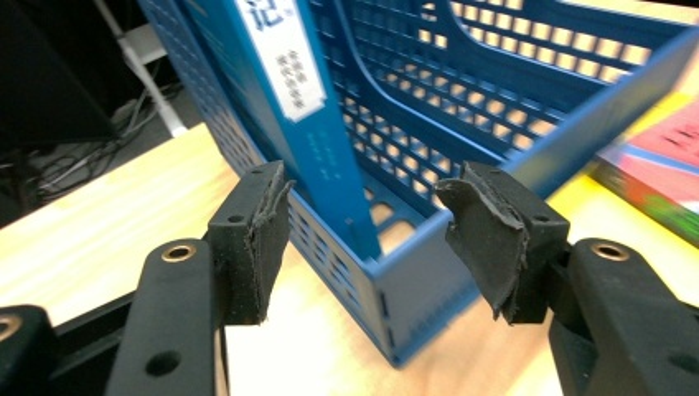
In this photo, does the point at (539,233) lie less than 1.2 in from the point the shot was taken from? Write 1 for yes and 0 for no.
0
Does the gap between the lens and the point at (35,180) exceed 100 in? Write 1 for yes and 0 for no.
0
Could you work out the distance between the point at (73,93) and the point at (373,282)?
64.0 in
The point at (124,139) or the point at (404,177), farther from camera?
the point at (124,139)
Using depth, how far is the point at (35,180) from the point at (388,210)?
72.1 in
Work out how far the point at (73,93) is from the camera's viewpoint.
51.8 in
The point at (388,210) and the point at (373,282): which is further from the camera?
the point at (388,210)
